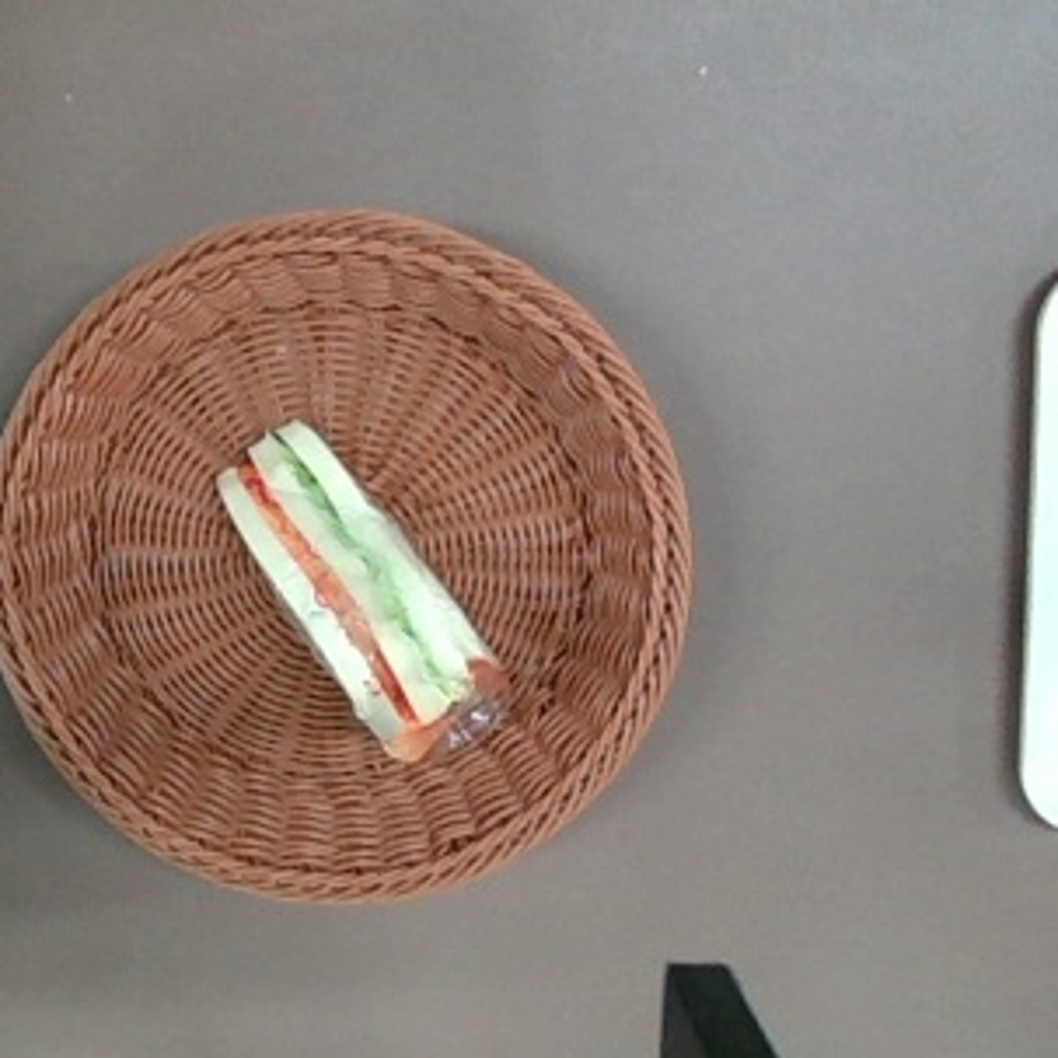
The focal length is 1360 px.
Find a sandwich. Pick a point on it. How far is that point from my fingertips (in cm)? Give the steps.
Where the fingertips would meet: pixel (275, 983), depth ≈ 16.3 cm
Sandwich: pixel (385, 626), depth ≈ 51.1 cm
Forward = object depth - fingertip depth = 51.1 - 16.3 = 34.8 cm
Right of the fingertips ≈ 1.6 cm
Down from the fingertips ≈ -2.3 cm
Total distance = √(forward² + right² + down²) = √(34.8² + 1.6² + (-2.3)²) = 34.9 cm
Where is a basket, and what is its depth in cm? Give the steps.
Position in the image: (487, 410)
Edges: (335, 214), (335, 899)
Size in the image = 899 - 214 = 685 px
Real size ≈ 29.0 cm
Depth = focal length × real size / size in the image = 1360 × 29.0 / 685 = 57.6 cm
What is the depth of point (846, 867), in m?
0.640
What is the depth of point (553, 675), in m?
0.605
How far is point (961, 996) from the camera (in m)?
0.653
